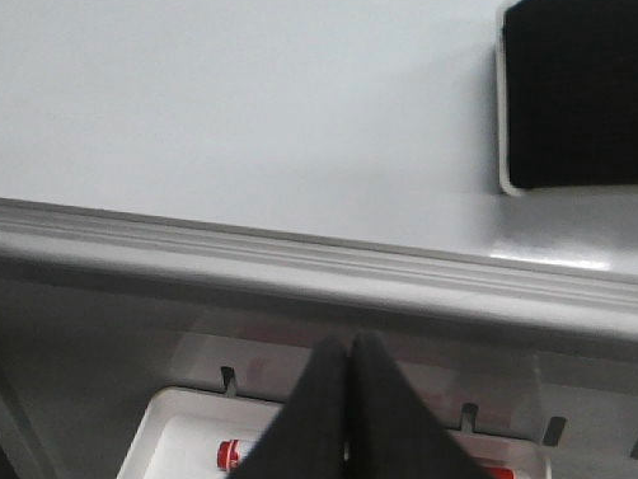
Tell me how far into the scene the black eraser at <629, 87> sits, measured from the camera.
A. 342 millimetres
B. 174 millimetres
B.
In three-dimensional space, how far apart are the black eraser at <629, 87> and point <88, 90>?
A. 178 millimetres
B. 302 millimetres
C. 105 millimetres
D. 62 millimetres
A.
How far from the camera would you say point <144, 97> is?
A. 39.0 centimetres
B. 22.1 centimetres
B.
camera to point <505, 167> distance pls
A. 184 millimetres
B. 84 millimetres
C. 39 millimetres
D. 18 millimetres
A.
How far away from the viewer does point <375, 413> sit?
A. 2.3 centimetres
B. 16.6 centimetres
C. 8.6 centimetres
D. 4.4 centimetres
C.
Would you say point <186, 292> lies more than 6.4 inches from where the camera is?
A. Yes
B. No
A.
